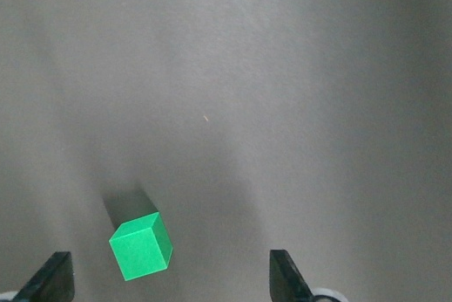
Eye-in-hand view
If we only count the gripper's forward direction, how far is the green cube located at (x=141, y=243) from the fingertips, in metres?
0.087

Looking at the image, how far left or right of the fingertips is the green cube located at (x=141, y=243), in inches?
1.1 to the left

